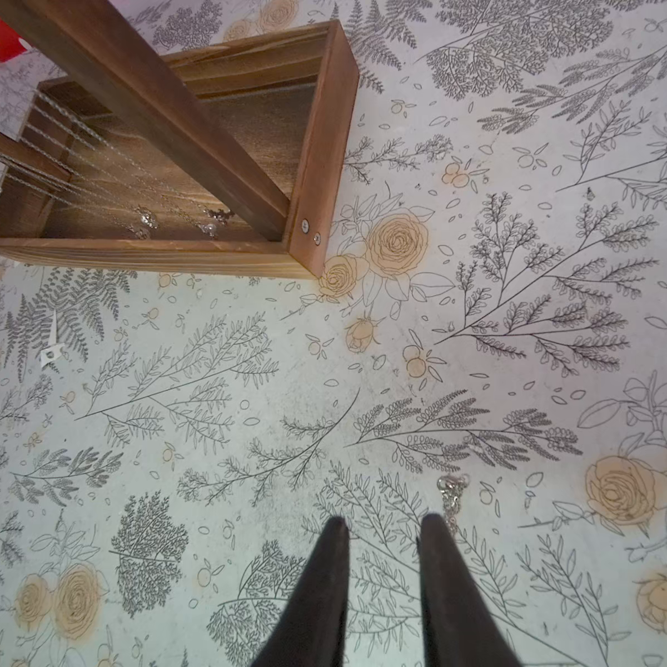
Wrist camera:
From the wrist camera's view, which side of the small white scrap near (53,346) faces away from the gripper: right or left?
Left.
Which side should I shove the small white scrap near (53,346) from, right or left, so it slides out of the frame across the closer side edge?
Right.
